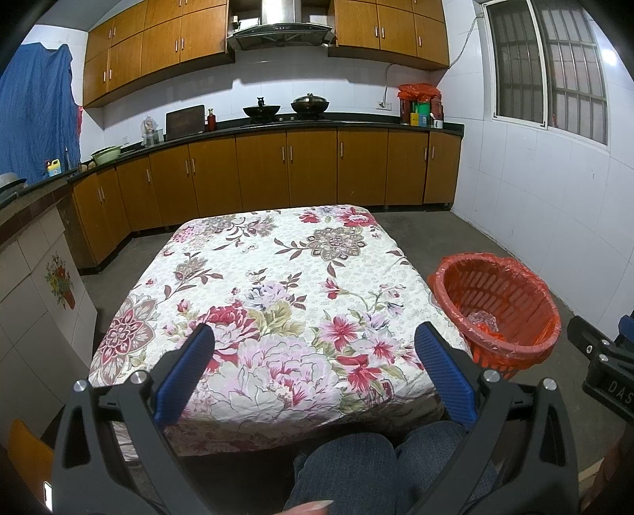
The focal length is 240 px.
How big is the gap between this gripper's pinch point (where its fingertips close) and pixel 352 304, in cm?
22.9

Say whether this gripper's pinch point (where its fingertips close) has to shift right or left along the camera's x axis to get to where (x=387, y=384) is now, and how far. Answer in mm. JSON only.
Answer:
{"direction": "right", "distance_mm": 80}

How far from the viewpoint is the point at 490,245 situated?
1.509 m

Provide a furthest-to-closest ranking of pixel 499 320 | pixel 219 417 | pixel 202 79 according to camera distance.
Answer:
1. pixel 202 79
2. pixel 499 320
3. pixel 219 417

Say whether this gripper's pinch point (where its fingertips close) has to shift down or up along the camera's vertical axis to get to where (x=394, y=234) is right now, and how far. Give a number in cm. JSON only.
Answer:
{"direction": "up", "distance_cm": 20.8}

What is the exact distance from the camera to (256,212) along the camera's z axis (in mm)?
675

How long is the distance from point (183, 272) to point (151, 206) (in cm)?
175.4

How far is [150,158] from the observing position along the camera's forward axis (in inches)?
58.91

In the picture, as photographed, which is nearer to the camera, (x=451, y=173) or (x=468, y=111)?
(x=468, y=111)

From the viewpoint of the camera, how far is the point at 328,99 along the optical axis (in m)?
1.949

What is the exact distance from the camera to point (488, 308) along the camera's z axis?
0.467 meters

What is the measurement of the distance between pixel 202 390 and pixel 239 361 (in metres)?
0.060

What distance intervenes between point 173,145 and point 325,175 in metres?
1.227

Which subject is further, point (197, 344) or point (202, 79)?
point (202, 79)

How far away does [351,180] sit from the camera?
6.061ft

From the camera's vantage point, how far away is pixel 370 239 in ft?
1.718

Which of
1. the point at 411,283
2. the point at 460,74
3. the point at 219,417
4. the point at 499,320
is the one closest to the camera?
the point at 219,417

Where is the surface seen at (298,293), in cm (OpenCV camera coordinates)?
(-2.7, 5.5, 37.7)

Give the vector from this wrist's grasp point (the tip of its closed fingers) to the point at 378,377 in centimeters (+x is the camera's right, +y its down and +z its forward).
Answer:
(7.1, 9.9, 11.2)

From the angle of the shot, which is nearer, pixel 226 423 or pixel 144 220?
pixel 226 423

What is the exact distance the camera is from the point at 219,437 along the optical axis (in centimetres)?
22.2

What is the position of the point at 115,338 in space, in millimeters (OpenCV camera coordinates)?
(-316, 126, 271)

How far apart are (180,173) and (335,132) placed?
1.237m

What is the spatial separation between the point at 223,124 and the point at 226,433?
2390 mm

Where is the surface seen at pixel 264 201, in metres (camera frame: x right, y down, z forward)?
(-0.400, -0.447, 1.848)

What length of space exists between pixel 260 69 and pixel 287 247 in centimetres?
215.3

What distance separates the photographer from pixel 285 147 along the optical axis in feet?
5.421
